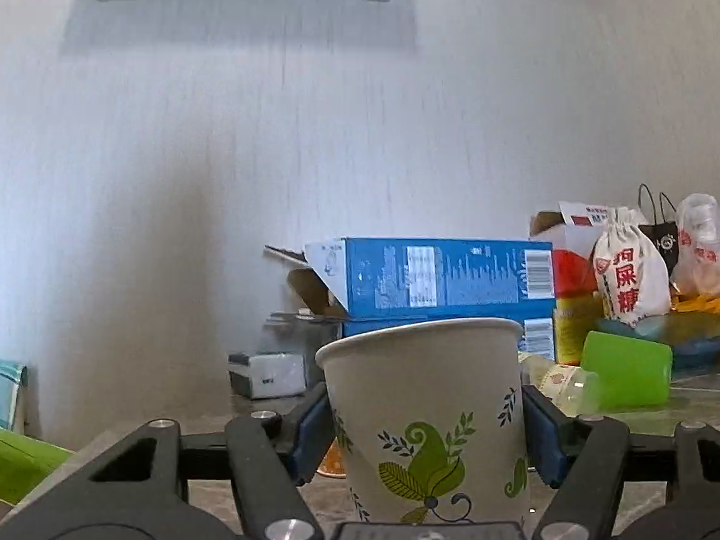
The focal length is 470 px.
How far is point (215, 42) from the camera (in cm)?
78.8
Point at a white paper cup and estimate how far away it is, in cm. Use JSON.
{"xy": [427, 401], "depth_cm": 11.4}
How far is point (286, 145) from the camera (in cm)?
83.2
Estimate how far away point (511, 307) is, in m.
0.657
